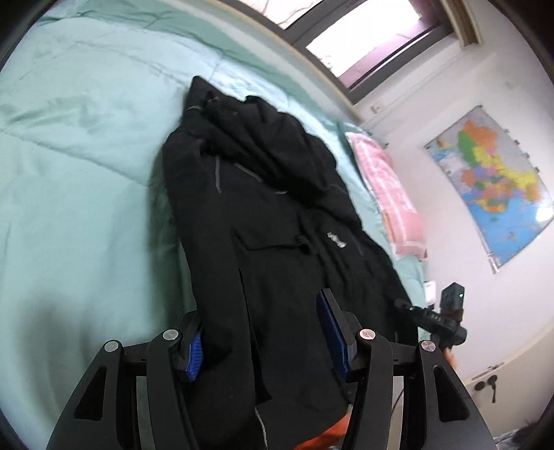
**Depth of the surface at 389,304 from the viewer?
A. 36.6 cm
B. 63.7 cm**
A

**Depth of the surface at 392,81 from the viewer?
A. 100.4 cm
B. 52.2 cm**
A

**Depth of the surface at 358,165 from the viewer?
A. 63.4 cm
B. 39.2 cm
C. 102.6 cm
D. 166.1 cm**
C

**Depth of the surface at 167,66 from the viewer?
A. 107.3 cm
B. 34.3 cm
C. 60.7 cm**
B

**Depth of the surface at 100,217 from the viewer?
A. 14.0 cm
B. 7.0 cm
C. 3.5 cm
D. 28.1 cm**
A

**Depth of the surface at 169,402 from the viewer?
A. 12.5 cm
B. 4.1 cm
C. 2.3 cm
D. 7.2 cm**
B

